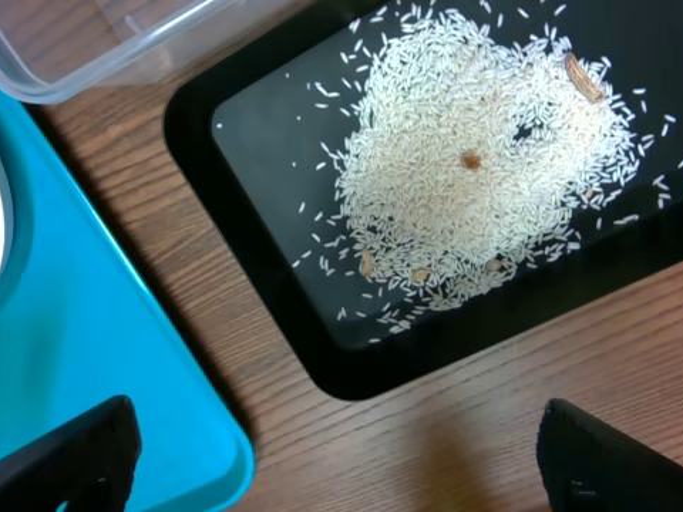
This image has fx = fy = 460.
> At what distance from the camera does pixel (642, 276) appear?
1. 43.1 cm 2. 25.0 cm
2
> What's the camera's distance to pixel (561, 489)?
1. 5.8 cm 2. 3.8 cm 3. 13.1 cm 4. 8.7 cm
4
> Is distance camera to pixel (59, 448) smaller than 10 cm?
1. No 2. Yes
2
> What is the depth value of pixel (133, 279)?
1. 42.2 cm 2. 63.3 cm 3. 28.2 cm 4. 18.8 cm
3
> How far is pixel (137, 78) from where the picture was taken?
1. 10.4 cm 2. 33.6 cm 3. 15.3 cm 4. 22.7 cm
4
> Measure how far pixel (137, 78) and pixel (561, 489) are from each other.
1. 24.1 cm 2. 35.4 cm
1
